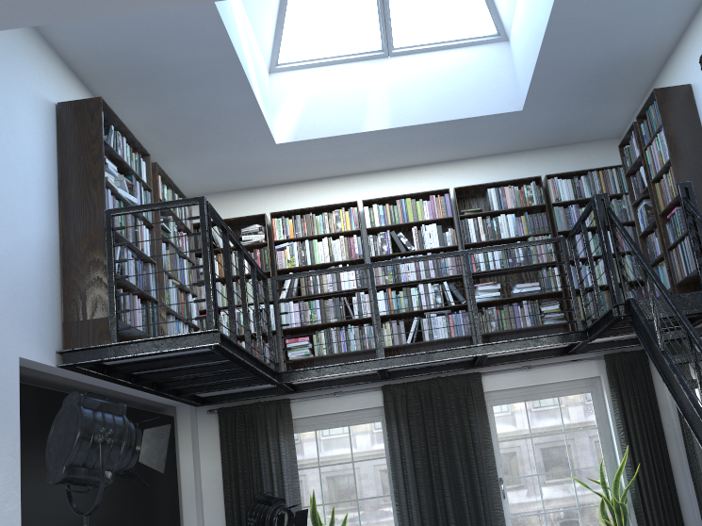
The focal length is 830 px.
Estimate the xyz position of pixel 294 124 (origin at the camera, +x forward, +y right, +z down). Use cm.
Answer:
(750, -51, -124)

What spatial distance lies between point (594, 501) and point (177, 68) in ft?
17.3

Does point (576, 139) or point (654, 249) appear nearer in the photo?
point (654, 249)

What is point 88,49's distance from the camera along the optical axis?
5.58 meters

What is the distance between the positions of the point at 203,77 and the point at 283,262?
2.36 metres

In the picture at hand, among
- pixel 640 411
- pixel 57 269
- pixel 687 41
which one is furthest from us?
pixel 640 411

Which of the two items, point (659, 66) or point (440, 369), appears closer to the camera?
point (659, 66)

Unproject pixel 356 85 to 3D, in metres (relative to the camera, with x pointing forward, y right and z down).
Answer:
(7.54, 0.05, -1.61)

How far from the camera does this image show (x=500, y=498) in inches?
297

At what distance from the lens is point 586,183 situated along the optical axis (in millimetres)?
7957

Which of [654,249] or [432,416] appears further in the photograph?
[432,416]

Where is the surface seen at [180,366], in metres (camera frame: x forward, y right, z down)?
(5.56, -1.12, 0.68)

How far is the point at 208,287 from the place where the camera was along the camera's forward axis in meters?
5.00

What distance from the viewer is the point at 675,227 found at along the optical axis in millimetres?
6381

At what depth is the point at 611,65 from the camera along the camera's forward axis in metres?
6.69

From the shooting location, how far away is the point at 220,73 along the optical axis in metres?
6.10

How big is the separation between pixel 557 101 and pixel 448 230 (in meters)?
1.70

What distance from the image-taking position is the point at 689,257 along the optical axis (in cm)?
612

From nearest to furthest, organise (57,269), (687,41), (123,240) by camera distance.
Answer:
1. (57,269)
2. (123,240)
3. (687,41)

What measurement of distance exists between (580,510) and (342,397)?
7.95 ft

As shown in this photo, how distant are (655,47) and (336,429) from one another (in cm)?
443

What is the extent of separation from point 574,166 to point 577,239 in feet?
2.90

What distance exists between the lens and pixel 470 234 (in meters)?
7.94
